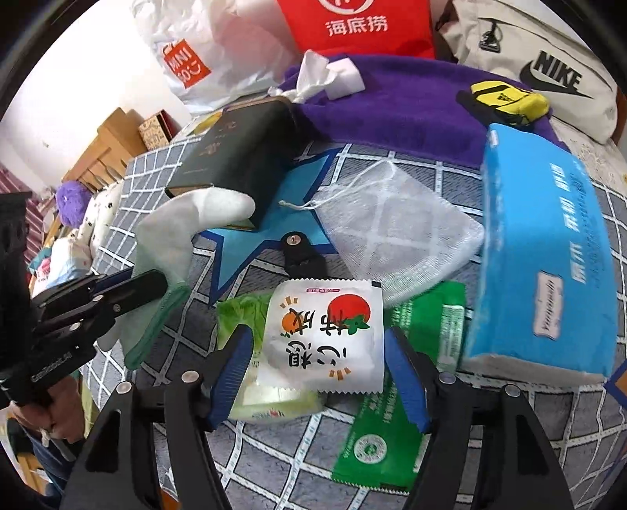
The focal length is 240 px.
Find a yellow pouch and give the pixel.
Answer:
(506, 100)

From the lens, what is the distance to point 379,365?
0.354 feet

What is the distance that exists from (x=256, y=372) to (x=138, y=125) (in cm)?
98.4

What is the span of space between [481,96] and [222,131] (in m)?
0.29

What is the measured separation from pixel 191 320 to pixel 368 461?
0.521 ft

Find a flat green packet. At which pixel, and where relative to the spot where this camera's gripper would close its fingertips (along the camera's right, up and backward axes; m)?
[392, 430], offset (0.036, -0.047, 0.031)

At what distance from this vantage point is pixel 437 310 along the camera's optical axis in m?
0.13

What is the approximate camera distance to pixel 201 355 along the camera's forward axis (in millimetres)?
154

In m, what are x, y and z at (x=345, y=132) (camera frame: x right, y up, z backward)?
(0.024, 0.124, -0.197)

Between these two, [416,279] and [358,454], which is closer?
[358,454]

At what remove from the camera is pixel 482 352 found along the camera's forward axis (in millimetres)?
75

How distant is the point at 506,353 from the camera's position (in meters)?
0.07

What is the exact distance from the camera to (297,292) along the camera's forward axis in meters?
0.14

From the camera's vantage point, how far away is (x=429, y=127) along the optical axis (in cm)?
15.3

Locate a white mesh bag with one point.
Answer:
[396,232]

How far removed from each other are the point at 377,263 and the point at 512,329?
0.10 metres

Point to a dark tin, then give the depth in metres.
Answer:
[234, 156], 0.153 metres

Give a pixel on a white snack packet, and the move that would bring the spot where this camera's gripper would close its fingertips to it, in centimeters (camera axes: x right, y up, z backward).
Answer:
(324, 332), offset (0.2, 0.3, 0.9)

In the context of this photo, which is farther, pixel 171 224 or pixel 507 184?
pixel 171 224

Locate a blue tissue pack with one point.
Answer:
(548, 254)

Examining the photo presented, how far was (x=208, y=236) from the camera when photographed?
0.688 feet

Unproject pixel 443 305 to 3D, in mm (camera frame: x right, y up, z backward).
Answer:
(73, -22, -127)
